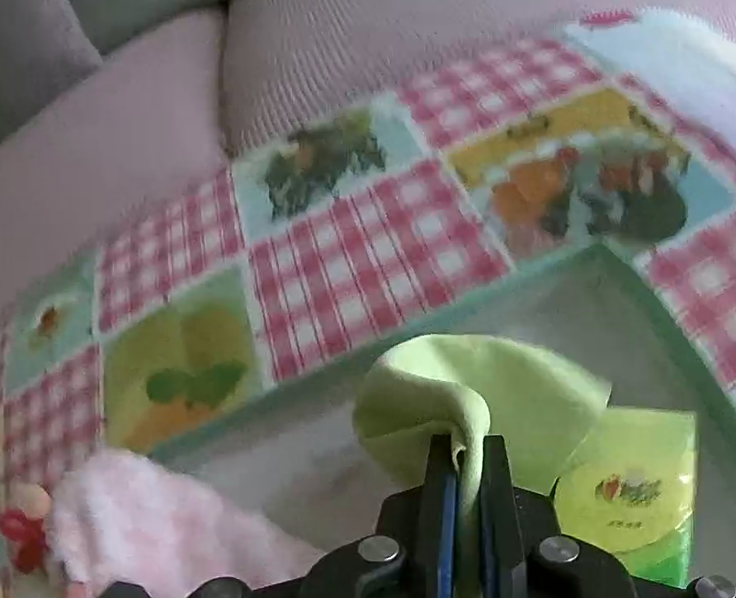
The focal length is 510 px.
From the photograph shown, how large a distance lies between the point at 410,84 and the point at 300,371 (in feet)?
0.684

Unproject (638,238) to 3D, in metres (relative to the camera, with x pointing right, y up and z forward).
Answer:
(0.120, 0.028, 0.204)

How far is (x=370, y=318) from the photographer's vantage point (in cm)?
23.9

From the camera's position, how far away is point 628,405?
167 mm

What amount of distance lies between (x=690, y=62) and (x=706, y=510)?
0.278m

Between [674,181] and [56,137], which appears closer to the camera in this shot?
[674,181]

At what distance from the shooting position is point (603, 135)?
0.800 feet

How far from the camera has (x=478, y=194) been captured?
0.829 feet

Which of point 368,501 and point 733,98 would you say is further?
point 733,98

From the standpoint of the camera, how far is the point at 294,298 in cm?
26.2

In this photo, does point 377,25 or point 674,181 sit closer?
point 674,181

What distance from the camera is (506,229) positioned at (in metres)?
0.235

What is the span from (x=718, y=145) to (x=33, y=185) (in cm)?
66.8

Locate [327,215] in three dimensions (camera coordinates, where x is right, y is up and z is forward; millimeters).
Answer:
(-23, 47, 284)

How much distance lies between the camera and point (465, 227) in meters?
0.245

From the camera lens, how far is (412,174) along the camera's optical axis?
277mm

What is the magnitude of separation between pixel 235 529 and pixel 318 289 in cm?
13.8

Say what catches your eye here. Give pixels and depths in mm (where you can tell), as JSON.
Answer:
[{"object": "green packet", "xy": [633, 493], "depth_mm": 132}, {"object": "green cloth", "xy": [493, 386]}]
